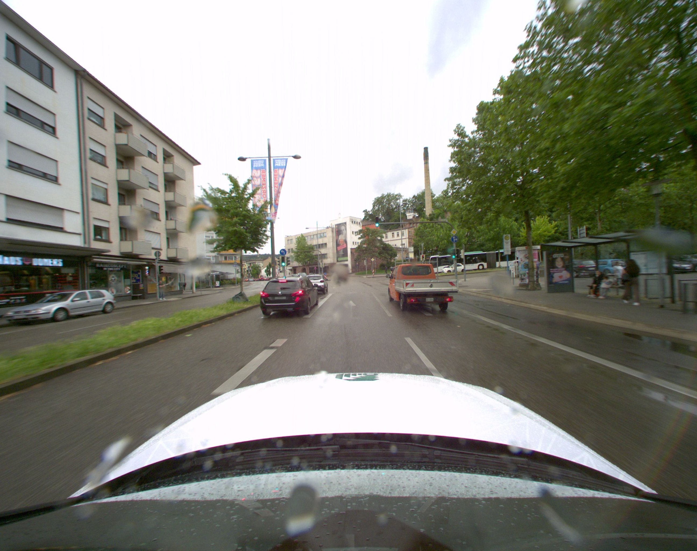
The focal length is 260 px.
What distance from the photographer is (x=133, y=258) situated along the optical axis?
74.0 feet

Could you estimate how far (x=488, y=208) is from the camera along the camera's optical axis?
15.5m

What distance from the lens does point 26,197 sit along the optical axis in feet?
48.2

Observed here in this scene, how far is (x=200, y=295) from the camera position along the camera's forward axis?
93.5ft

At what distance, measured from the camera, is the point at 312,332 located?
715 cm

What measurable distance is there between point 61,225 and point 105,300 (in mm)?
6784

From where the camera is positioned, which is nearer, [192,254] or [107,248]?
[107,248]

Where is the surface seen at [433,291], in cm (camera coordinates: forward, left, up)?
(911, -280, -59)

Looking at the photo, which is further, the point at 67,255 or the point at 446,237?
the point at 446,237

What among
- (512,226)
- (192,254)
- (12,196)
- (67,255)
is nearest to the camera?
(12,196)

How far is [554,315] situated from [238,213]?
14.3 meters

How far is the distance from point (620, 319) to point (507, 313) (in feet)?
9.31

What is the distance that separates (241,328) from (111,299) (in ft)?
42.1

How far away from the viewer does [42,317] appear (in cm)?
1161

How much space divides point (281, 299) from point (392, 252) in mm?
56279

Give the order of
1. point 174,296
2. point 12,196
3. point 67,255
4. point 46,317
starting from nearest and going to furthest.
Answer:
point 46,317, point 12,196, point 67,255, point 174,296

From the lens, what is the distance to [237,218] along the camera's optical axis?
13766 millimetres

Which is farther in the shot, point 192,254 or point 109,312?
point 192,254

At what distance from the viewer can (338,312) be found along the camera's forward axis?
10397 millimetres

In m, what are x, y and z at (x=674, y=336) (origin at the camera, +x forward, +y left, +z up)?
(5.90, -7.26, -1.39)

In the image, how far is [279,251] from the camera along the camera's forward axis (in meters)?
22.3

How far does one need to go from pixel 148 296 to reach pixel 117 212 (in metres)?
7.66

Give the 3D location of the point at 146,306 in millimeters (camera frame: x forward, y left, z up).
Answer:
(17792, 14087, -2205)
